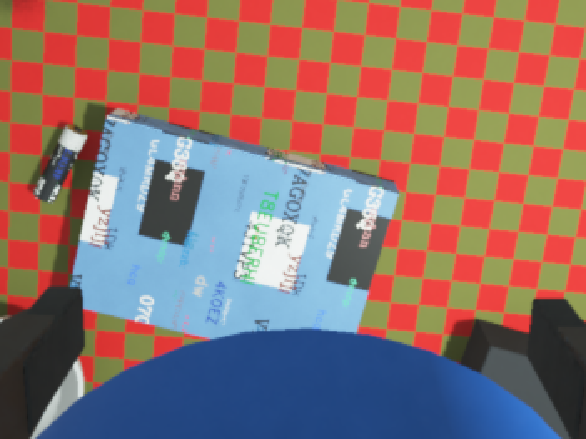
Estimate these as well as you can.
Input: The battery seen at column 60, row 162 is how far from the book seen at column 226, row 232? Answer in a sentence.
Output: Between the book seen at column 226, row 232 and the battery seen at column 60, row 162, the distance is 4 in.
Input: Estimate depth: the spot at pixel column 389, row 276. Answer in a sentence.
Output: The camera depth at the spot at pixel column 389, row 276 is 20 in.
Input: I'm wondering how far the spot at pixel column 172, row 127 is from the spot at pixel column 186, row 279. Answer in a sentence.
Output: The vector from the spot at pixel column 186, row 279 to the spot at pixel column 172, row 127 has a length of 4 in.
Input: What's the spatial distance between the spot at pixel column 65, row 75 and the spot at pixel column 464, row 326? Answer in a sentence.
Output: The 3D distance between the spot at pixel column 65, row 75 and the spot at pixel column 464, row 326 comes to 12 in.
